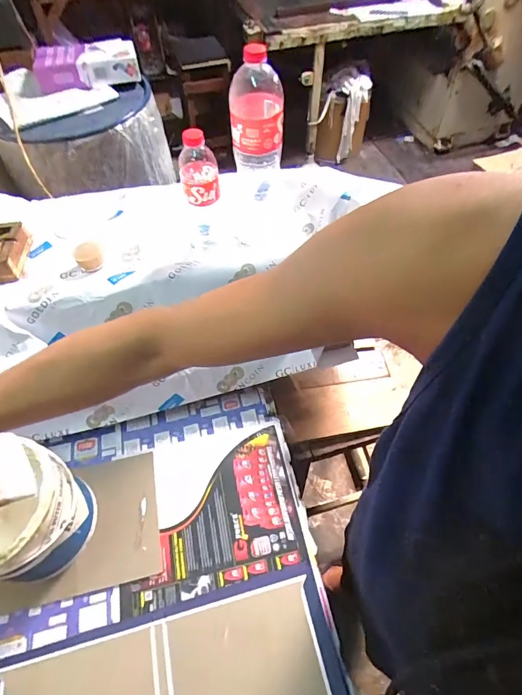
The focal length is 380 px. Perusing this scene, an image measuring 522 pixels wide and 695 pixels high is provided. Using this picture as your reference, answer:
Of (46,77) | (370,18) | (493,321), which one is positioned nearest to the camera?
(493,321)

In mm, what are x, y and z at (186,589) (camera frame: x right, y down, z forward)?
(-119, 389, 615)

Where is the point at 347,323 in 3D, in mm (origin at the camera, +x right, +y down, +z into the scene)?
(56, -15, 246)

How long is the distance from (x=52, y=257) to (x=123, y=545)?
0.563 meters

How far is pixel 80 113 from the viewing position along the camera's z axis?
4.231ft

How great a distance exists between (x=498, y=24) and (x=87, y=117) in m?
2.018

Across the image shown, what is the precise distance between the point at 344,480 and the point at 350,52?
2.010m

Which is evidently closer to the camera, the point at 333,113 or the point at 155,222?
the point at 155,222

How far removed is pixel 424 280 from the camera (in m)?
0.197

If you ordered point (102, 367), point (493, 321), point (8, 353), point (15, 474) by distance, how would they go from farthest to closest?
1. point (8, 353)
2. point (15, 474)
3. point (102, 367)
4. point (493, 321)

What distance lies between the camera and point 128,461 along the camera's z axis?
732mm

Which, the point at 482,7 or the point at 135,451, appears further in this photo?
the point at 482,7

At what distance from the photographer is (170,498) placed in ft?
2.270

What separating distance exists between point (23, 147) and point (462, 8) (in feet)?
6.771

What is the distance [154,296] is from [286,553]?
0.494 metres

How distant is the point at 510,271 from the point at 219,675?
22.30 inches

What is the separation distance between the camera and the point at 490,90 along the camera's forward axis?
2220 millimetres

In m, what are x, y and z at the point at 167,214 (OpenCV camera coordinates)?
(-0.220, -0.313, 0.898)

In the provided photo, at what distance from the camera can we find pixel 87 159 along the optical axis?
125.1cm

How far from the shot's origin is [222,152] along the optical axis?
8.384ft

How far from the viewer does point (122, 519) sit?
0.675 metres

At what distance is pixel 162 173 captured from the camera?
1437 millimetres
